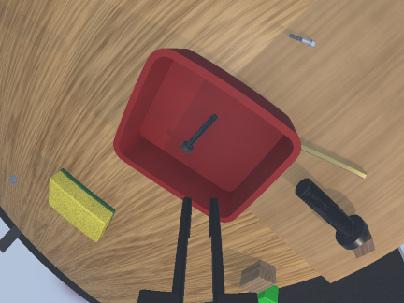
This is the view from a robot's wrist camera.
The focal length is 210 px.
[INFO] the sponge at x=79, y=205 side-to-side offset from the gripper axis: Left: 16.7 cm.
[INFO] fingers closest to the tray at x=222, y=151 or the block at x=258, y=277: The tray.
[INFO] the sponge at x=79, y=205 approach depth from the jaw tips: 9.7 cm.
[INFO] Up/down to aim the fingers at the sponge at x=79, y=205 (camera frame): Down.
